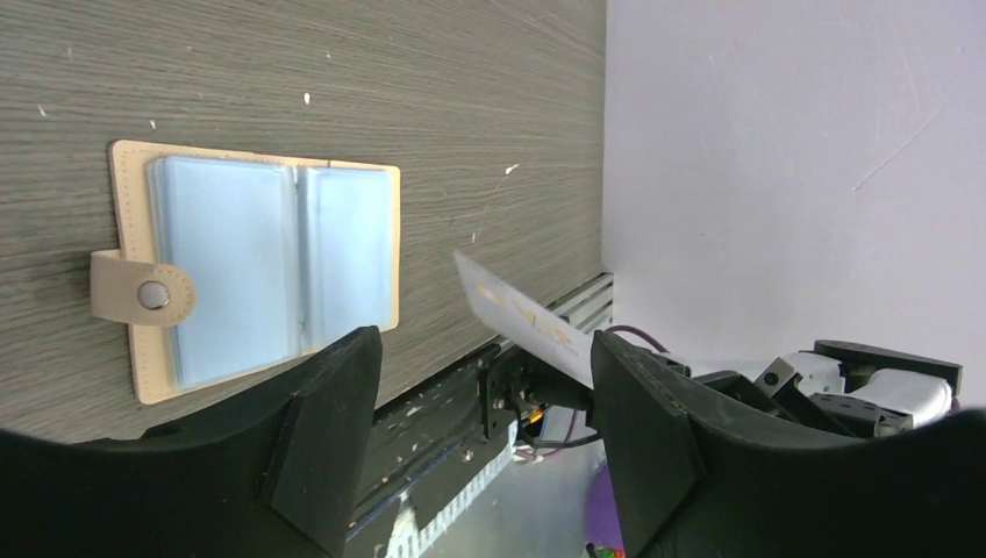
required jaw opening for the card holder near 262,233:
10.4 cm
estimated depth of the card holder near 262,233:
23.3 cm
